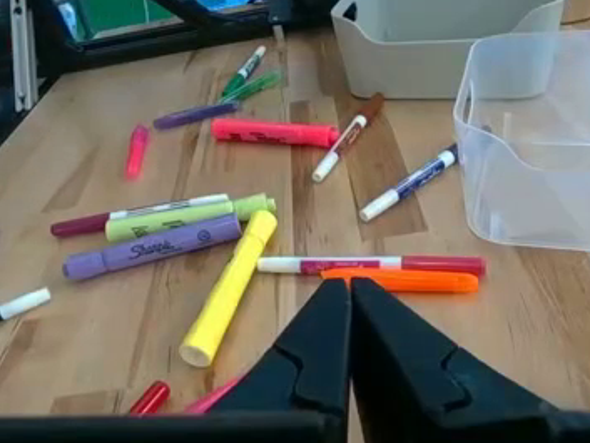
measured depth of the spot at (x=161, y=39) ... 729 millimeters
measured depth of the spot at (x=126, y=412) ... 277 millimeters
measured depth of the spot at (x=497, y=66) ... 405 millimeters
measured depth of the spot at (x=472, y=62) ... 354 millimeters
